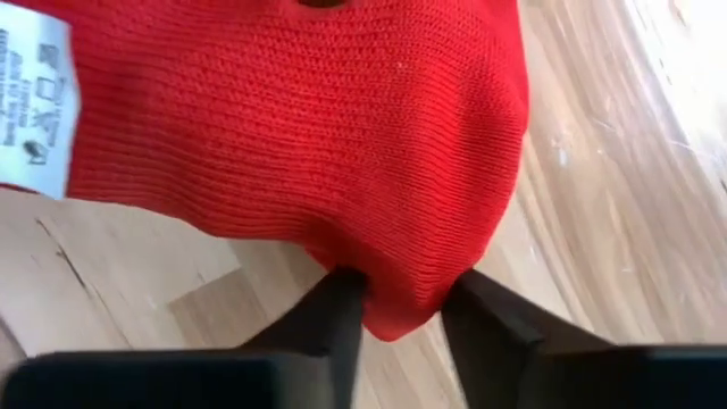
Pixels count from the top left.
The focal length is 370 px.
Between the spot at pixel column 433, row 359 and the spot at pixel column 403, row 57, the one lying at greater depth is the spot at pixel column 433, row 359.
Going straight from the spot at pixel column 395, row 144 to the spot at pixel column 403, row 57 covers 2 cm.
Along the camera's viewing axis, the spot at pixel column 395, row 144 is 8 cm out.
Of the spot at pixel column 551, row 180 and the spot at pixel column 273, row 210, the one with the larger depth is the spot at pixel column 551, row 180.
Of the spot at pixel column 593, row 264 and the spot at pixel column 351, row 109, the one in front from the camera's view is the spot at pixel column 351, row 109.
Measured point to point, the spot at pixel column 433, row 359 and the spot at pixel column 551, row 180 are 8 cm apart.
